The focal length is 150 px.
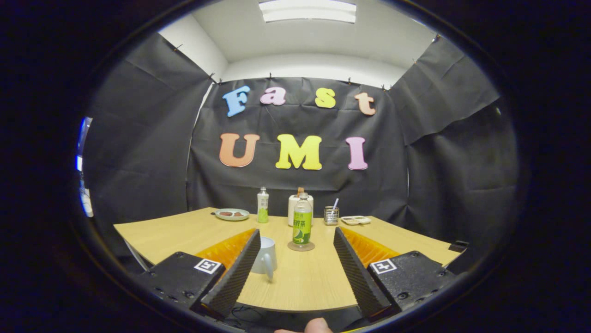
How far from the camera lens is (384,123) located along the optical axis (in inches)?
41.65

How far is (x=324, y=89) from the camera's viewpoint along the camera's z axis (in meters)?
1.159

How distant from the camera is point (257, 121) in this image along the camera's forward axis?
1102mm

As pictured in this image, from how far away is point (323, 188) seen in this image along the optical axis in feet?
3.421

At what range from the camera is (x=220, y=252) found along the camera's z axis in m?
0.084

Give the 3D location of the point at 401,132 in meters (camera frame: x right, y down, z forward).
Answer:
(0.848, -0.353, 0.995)

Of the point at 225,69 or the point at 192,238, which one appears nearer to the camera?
the point at 192,238

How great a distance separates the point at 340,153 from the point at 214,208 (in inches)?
41.70

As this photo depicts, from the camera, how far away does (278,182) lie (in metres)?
1.034

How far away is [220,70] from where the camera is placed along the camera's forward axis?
3.882 feet

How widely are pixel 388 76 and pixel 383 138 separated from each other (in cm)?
109.0

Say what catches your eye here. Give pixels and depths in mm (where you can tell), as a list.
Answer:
- white container (291, 206)
- small plate (232, 214)
- shallow tray (355, 220): 745 mm
- round flat coaster (301, 247): 435 mm
- ribbed metal cup (331, 215): 752 mm
- table (184, 236): 373 mm

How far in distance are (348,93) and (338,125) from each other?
1.425ft

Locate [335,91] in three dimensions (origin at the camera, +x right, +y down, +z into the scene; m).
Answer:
(0.333, -0.821, 1.160)

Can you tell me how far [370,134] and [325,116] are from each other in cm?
39.9

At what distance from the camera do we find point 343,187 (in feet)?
3.426

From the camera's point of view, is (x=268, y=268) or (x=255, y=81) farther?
(x=255, y=81)

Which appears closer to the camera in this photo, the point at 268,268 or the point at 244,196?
the point at 268,268
